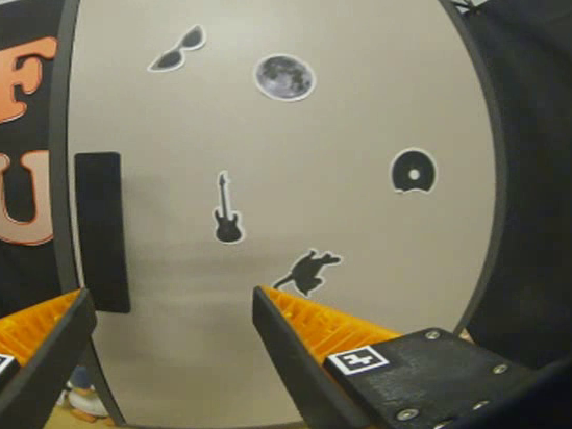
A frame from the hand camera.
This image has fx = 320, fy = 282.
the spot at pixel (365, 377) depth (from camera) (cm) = 7
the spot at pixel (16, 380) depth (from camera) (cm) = 5
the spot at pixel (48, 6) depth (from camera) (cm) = 53
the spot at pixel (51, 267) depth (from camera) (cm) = 68
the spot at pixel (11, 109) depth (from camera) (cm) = 51
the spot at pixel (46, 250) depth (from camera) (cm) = 67
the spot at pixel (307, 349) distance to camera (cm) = 10
